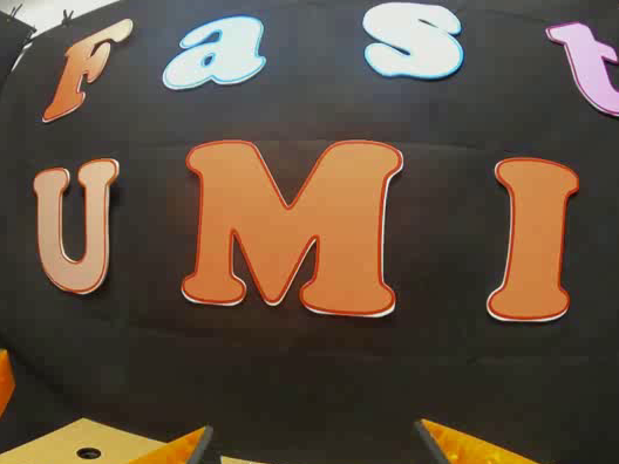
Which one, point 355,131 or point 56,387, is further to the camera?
point 56,387

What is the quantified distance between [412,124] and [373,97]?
80 millimetres

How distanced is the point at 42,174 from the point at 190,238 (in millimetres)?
451

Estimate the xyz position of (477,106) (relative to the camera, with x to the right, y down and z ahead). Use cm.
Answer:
(27.3, -24.0, 53.7)

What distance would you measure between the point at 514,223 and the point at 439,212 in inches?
4.90

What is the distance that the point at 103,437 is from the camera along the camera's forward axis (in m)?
0.620

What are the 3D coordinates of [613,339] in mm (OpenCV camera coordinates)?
(552, 196, 480)

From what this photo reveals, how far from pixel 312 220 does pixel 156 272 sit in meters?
0.294

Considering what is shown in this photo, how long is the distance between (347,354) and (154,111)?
0.603m

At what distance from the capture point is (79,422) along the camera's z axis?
66.4cm

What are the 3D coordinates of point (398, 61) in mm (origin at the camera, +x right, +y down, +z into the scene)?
(150, -334, 567)

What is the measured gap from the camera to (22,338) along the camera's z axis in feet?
2.339

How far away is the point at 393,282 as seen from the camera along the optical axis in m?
0.546

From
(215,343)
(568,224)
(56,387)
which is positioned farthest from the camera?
(56,387)

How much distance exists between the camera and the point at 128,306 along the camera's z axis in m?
0.632

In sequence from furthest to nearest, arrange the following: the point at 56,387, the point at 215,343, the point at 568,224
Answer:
the point at 56,387 > the point at 215,343 > the point at 568,224

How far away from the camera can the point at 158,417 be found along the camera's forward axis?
0.640m

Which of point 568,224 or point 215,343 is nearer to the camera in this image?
point 568,224

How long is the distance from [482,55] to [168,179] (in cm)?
60.7

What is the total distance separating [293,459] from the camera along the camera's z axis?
589 mm

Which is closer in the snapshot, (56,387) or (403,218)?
(403,218)

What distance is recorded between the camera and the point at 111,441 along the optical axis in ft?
2.000

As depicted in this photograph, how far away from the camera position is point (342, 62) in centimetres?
57.9
